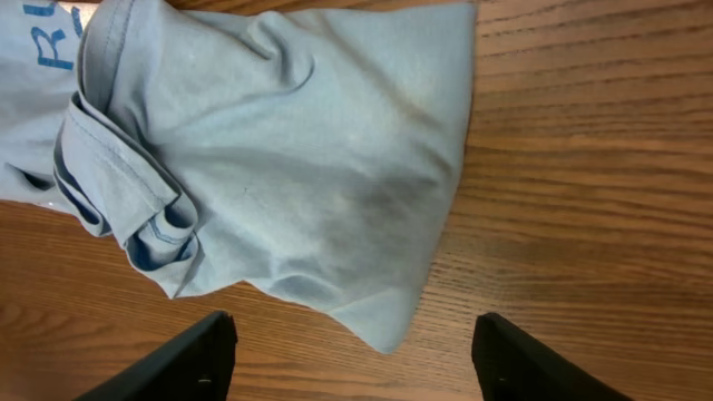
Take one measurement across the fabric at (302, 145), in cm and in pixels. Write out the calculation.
Real size ≈ 20.9 cm
Edges: (76, 87), (455, 185)
Size in pixels = √((455 - 76)² + (185 - 87)²) = 391 px
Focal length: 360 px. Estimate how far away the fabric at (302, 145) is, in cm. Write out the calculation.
Distance = focal length · real size / size in pixels = 360 · 20.9 / 391 = 19.2 cm
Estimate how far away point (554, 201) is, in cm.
18.1
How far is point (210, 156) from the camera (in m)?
0.21
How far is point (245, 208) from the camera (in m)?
0.21
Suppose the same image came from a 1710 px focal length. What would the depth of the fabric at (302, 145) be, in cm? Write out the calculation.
Distance = focal length · real size / size in pixels = 1710 · 20.9 / 391 = 91.4 cm
